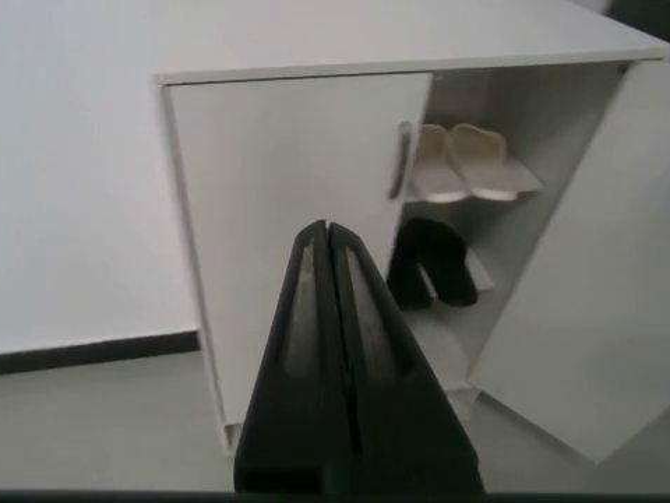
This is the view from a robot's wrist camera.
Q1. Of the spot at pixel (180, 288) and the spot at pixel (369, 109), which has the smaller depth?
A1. The spot at pixel (369, 109) is in front.

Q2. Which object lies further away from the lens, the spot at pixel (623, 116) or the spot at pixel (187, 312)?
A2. The spot at pixel (187, 312) is farther.

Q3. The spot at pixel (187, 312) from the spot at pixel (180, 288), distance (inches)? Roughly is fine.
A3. It's about 3 inches.

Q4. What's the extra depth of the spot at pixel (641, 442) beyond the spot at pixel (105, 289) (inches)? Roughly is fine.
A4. The spot at pixel (641, 442) is 6 inches farther back.

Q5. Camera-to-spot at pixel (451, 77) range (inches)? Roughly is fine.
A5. Looks like 28 inches.

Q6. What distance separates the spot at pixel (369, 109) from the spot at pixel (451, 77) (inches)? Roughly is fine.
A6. I'd say 14 inches.

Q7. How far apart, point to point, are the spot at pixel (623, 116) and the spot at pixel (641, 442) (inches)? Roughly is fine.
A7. Estimated: 30 inches.

